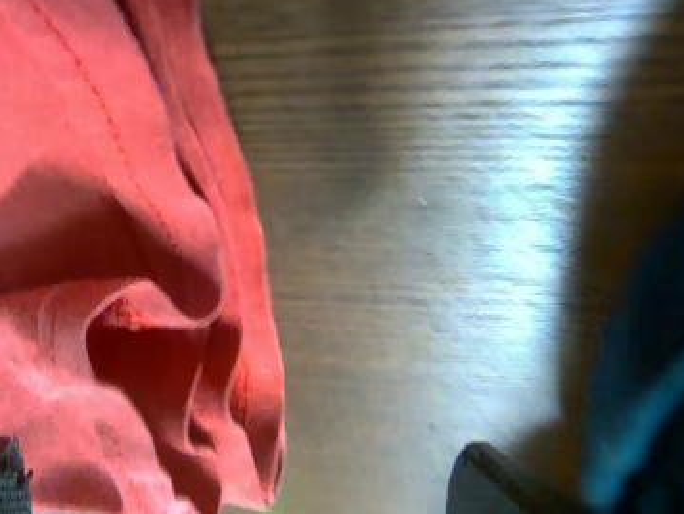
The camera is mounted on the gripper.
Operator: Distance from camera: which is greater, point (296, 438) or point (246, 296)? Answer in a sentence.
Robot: That would be point (296, 438).
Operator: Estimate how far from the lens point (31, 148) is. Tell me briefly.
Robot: Estimated at 0.100 m.
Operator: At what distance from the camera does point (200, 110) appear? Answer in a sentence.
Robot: I'd say 0.097 m.
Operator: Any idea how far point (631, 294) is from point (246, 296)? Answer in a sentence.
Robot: It comes to 0.067 m.
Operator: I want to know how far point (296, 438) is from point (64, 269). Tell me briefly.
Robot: Straight line: 0.085 m.
